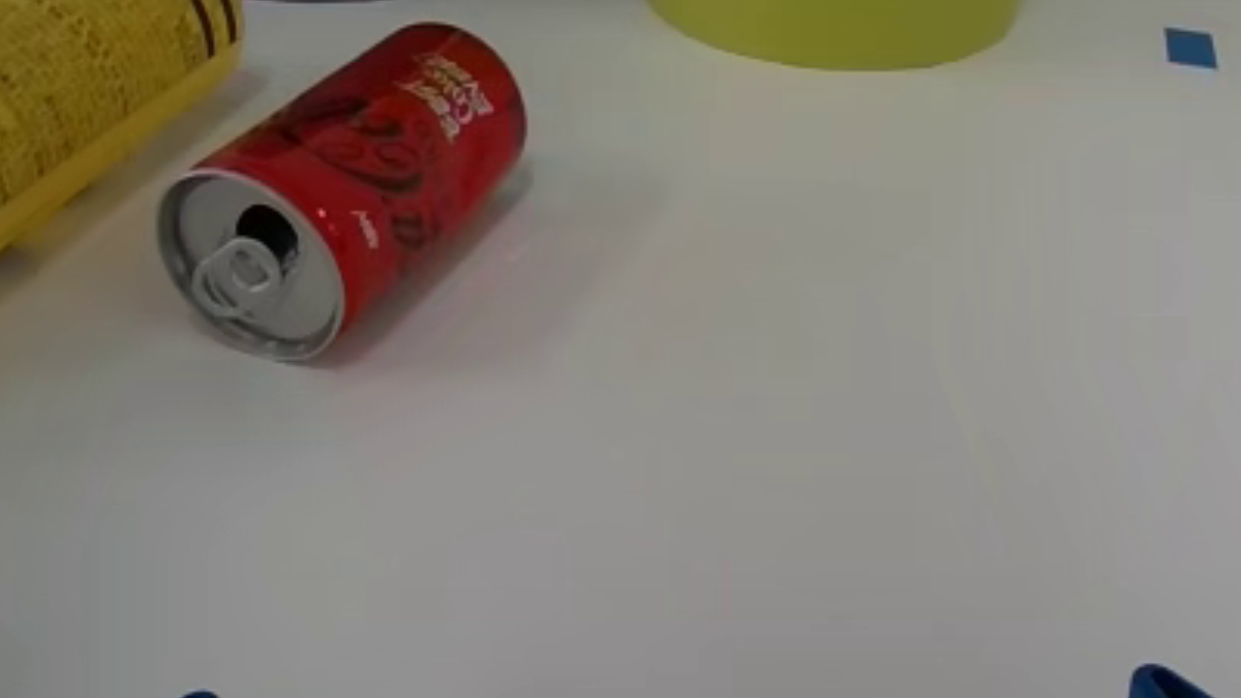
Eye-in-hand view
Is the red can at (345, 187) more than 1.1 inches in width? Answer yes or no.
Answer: Yes
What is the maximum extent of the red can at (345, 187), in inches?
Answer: It comes to about 4.3 inches.
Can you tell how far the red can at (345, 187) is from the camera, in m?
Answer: 0.290 meters or so.
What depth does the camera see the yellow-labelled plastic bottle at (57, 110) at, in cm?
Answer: I'd say 32.7 centimeters.
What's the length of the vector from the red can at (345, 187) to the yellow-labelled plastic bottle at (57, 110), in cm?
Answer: Roughly 10.0 centimeters.
